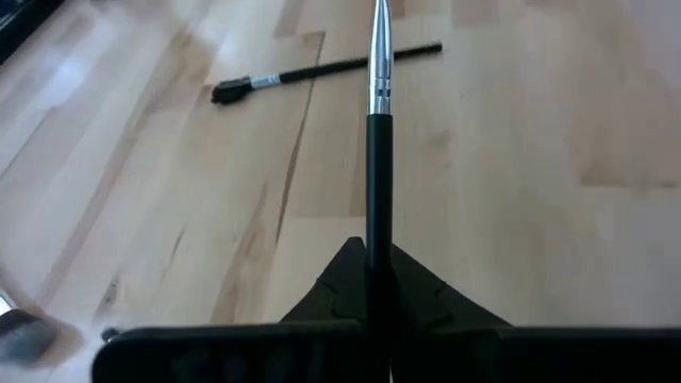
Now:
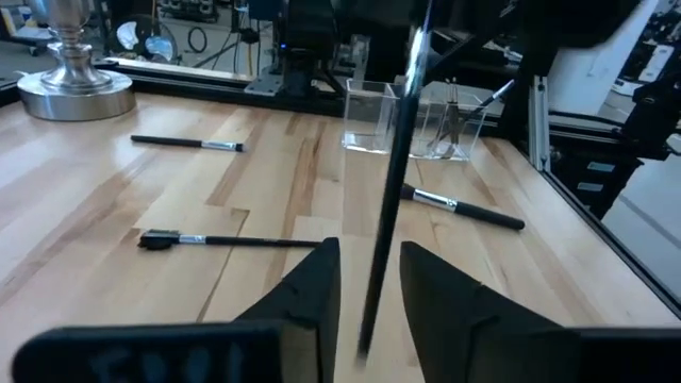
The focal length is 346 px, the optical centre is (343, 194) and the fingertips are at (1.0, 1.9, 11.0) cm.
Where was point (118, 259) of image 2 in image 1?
[197, 120]
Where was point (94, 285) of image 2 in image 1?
[180, 152]
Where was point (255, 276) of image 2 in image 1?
[347, 110]
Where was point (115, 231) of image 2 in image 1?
[188, 93]
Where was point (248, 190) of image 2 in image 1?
[320, 7]
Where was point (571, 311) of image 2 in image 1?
out of view
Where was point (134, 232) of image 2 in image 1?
[206, 89]
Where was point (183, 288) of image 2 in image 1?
[267, 138]
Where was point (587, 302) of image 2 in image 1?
out of view
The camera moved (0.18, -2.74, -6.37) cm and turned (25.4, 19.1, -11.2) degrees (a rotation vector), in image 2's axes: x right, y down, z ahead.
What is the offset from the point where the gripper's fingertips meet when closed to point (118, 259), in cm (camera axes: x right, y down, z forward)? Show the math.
Same point in image 1: (197, 120)
Lens distortion: small
Corrected for the turn = (197, 120) rotated by (-25.4, -19.1, 11.2) degrees = (42, 231)
Disparity in x = 42 - 118 = -76 px
Pixels from centre = 42 - 343 = -301 px
Depth = (focal length × move right - pixels from centre × move ahead) / disparity = (346 × 0.18 - (-301) × (-6.37)) / (-76) = (62.28 - 1917.37) / (-76) = -1855.09 / (-76) = 24.4 cm
Right of the camera ≈ -16.0 cm
Down from the camera ≈ 4.6 cm
From the fingertips = (right, down, depth) - fingertips = (-16.0, 4.6, 24.4) - (1.0, 1.9, 11.0) = (-17.0, 2.7, 13.4) cm
Would closing now pinch that exact spot? no
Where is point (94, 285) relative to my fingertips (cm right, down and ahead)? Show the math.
Same point in image 1: (180, 152)
Lens distortion: small
Corrected for the turn = (180, 152) rotated by (-25.4, -19.1, 11.2) degrees = (-4, 265)
Disparity in x = -4 - 94 = -98 px
Pixels from centre = -4 - 343 = -347 px
Depth = (focal length × move right - pixels from centre × move ahead) / disparity = (346 × 0.18 - (-347) × (-6.37)) / (-98) = (62.28 - 2210.39) / (-98) = -2148.11 / (-98) = 21.9 cm
Right of the camera ≈ -16.0 cm
Down from the camera ≈ 5.9 cm
From the fingertips = (right, down, depth) - fingertips = (-16.0, 5.9, 21.9) - (1.0, 1.9, 11.0) = (-17.0, 4.0, 10.9) cm
Would closing now pinch that exact spot? no
